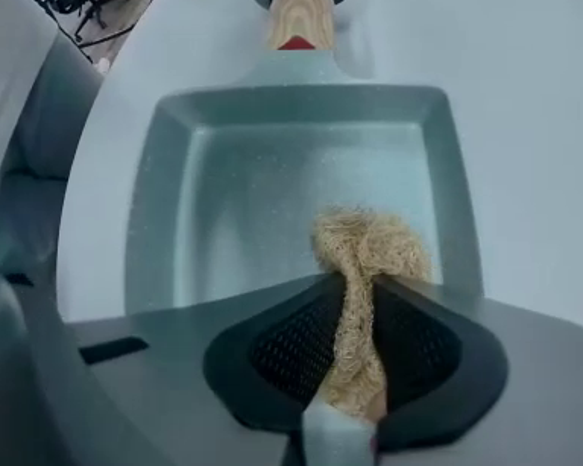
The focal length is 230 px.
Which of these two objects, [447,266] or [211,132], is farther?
[211,132]

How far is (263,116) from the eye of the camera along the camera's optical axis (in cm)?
12.6

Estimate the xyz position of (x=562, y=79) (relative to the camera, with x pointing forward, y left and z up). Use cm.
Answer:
(7.7, -22.9, 12.0)

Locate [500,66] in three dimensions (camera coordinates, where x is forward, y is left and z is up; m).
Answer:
(0.096, -0.157, 0.123)

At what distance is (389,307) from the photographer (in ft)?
0.30

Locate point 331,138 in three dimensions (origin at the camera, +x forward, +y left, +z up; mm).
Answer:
(124, -22, 54)

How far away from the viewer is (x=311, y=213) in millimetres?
126

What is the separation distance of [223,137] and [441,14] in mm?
208

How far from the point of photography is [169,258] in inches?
5.51

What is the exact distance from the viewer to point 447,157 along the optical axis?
0.09m

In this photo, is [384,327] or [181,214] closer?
[384,327]

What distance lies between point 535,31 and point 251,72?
0.28 meters

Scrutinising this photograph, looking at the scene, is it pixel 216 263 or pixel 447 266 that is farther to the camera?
pixel 216 263

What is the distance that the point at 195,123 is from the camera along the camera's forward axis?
0.14 meters

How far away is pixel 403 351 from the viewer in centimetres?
8.1

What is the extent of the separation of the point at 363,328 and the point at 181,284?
104 mm

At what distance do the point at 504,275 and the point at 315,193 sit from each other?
0.12 m

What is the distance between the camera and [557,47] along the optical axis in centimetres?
7.4

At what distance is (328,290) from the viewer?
103 mm

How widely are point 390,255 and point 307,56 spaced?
0.11m

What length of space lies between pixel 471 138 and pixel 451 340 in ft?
0.41
